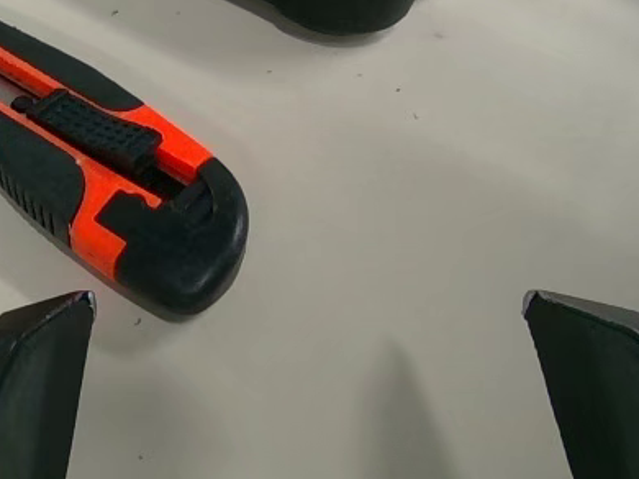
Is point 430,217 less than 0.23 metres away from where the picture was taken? Yes.
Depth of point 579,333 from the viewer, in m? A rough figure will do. 0.09 metres.
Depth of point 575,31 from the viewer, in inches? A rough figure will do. 9 inches.
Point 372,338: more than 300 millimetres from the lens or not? No.
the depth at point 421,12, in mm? 211 millimetres.
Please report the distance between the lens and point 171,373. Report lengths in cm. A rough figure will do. 12 centimetres.
